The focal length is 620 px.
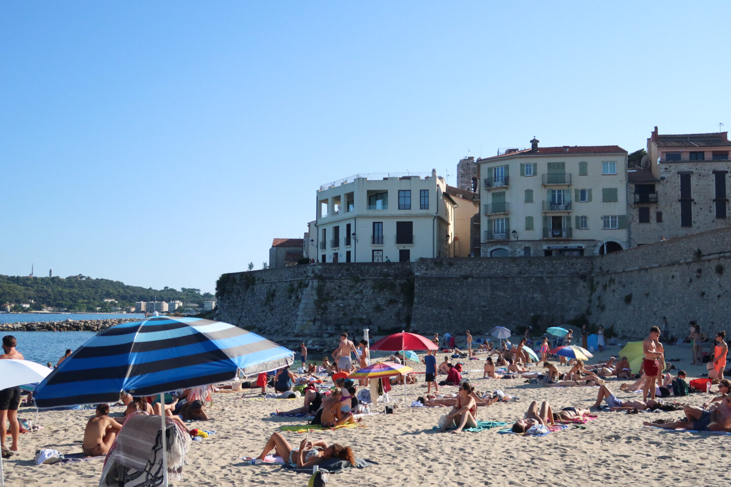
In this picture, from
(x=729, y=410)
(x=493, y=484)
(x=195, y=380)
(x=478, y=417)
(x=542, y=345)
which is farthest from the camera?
(x=542, y=345)

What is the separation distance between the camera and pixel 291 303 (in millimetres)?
39094

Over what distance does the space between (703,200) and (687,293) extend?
1776cm

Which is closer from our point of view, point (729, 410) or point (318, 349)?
point (729, 410)

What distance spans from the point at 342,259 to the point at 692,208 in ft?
76.0

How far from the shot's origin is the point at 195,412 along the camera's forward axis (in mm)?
12000

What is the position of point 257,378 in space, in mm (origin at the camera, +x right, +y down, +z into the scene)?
(-3057, 3816, 17359)

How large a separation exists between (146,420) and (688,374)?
15329 mm

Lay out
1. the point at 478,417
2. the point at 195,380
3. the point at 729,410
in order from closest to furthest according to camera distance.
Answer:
the point at 195,380
the point at 729,410
the point at 478,417

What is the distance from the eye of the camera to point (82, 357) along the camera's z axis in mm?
5598

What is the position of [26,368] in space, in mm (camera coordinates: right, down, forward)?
(-3910, 1436, 7090)

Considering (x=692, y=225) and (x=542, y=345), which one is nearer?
(x=542, y=345)

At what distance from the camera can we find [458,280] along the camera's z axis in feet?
119

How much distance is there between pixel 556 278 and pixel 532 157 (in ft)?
31.5

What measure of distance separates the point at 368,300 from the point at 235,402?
22.8m

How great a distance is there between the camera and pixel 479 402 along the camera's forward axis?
12.8 metres

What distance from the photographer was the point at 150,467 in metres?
5.79

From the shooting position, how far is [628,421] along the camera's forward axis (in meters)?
10.4

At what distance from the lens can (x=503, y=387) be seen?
52.9ft

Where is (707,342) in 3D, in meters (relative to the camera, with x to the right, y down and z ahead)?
(11.88, 3.44, 21.36)

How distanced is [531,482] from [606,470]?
1.09 m

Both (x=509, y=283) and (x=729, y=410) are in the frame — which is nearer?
(x=729, y=410)

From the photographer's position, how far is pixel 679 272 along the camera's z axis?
83.1ft
